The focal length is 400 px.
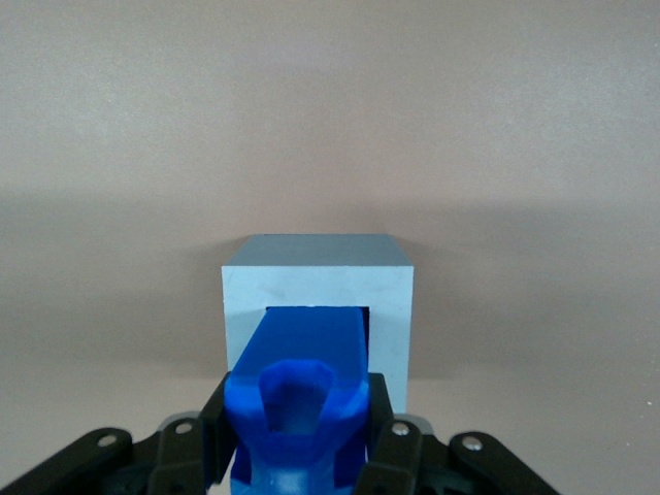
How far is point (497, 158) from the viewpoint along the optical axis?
25.6 centimetres

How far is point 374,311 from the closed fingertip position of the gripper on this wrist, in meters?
0.054

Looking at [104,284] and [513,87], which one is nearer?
[513,87]

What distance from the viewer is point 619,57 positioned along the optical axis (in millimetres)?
244

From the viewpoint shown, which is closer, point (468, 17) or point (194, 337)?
point (468, 17)

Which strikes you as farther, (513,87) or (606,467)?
(606,467)

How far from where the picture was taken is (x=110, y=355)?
279 mm

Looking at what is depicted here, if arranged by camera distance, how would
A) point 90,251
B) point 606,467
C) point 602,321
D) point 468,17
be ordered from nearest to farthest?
1. point 468,17
2. point 90,251
3. point 602,321
4. point 606,467

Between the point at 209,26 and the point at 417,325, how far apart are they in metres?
0.233

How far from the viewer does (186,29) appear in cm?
23.4

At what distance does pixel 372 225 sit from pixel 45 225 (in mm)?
215

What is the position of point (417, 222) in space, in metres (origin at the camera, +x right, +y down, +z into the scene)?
(0.055, -0.017, 0.264)

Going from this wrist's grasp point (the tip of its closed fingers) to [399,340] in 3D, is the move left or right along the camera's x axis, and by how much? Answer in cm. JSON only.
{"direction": "right", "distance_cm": 4.2}

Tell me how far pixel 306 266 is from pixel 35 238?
19.8cm

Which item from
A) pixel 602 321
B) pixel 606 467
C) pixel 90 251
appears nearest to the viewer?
pixel 90 251

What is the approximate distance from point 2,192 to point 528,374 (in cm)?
38.1

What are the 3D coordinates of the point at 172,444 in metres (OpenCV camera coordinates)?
(-0.040, 0.049, 0.098)

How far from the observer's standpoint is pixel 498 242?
0.268 meters

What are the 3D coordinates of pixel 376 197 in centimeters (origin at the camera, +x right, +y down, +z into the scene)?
(2.8, -3.3, 26.0)

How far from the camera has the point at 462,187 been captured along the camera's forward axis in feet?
0.852

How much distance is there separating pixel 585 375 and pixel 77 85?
15.65 inches

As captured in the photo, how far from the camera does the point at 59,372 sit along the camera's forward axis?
0.923 feet

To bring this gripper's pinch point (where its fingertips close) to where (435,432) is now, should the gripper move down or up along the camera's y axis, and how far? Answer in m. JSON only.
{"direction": "down", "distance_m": 0.087}

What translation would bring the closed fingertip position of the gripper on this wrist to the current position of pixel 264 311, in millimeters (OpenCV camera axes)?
(-24, -22, 38)

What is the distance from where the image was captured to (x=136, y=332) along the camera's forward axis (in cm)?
27.6

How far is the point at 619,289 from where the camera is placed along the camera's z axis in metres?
0.278

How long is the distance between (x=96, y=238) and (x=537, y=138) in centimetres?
29.5
